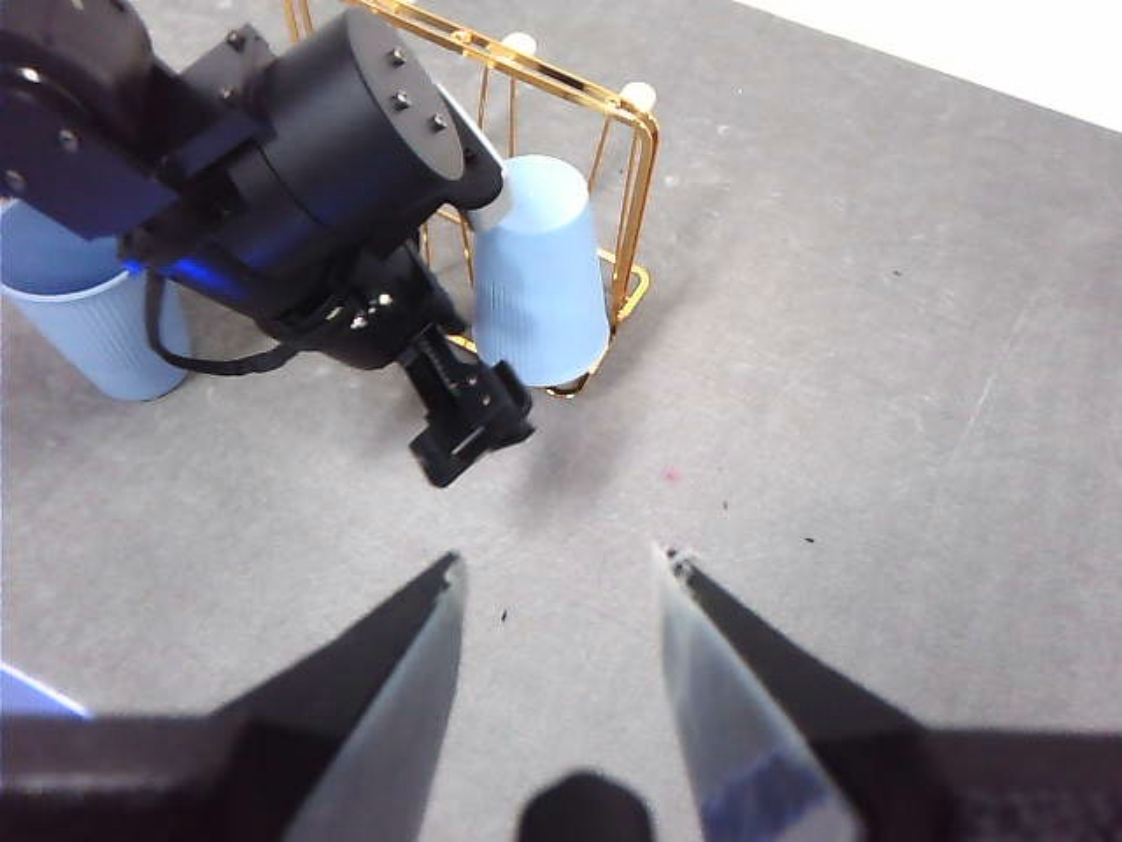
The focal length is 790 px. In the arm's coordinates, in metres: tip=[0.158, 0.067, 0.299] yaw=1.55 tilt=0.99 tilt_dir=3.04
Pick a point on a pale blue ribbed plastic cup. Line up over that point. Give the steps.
Pale blue ribbed plastic cup: at (539, 285)
Where the gripper would land: (490, 827)
Gap right in the image: about 0.001 m
Gap up in the image: about 0.224 m
Image right, in the arm's axes = (cos(yaw), sin(yaw)) = (cos(1.55), sin(1.55)) = (0.021, 1.000)
Image up, in the arm's axes = (-sin(yaw), cos(yaw)) = (-1.000, 0.021)
Move = gap right * image right + gap up * image up = 0.001 * (0.021, 1.000) + 0.224 * (-1.000, 0.021) = (-0.224, 0.006) m
New position = tip + move = (0.158, 0.067) + (-0.224, 0.006) = (-0.066, 0.073) m
Length of the move = sqrt((-0.224)^2 + 0.006^2) = 0.224 m
Lined up before the move (within 0.02 m)? 0.224 >= 0.02, so no
